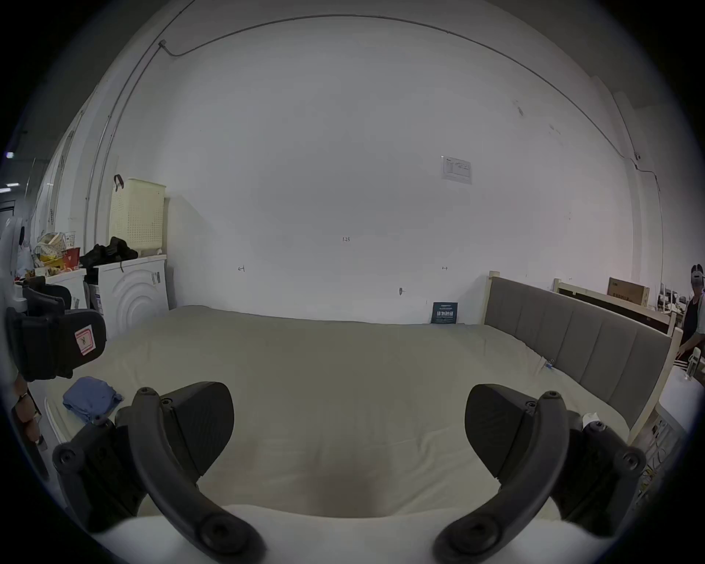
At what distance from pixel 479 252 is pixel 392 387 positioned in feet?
3.42

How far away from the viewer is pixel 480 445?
0.192 ft

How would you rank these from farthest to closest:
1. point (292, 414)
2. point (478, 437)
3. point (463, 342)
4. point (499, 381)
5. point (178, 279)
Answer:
1. point (178, 279)
2. point (463, 342)
3. point (499, 381)
4. point (292, 414)
5. point (478, 437)

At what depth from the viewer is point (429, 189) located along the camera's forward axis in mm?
1111

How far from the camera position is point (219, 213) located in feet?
3.64

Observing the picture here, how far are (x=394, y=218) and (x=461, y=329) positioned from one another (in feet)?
2.42

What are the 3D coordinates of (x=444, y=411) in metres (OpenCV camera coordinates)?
(0.251, 0.351, 0.465)

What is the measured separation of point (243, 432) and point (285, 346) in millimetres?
462

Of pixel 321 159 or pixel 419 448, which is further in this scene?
pixel 321 159

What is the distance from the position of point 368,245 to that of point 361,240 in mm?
51

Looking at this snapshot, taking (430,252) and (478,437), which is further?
(430,252)

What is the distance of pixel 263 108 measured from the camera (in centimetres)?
99.4

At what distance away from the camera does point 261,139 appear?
1.04 metres

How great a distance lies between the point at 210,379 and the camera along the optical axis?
0.51m

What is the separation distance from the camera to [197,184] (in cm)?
106.8

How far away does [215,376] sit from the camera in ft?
1.72

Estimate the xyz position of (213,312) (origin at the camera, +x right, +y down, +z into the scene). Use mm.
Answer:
(-843, 180, 1079)

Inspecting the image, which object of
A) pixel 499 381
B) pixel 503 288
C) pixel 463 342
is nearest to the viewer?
pixel 499 381

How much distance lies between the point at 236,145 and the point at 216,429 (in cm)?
153.7

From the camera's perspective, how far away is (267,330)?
950 millimetres

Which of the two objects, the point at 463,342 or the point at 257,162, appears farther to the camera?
the point at 257,162

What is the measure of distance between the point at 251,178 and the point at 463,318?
161.6cm

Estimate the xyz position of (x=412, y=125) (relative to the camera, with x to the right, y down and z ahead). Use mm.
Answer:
(372, -983, 1034)
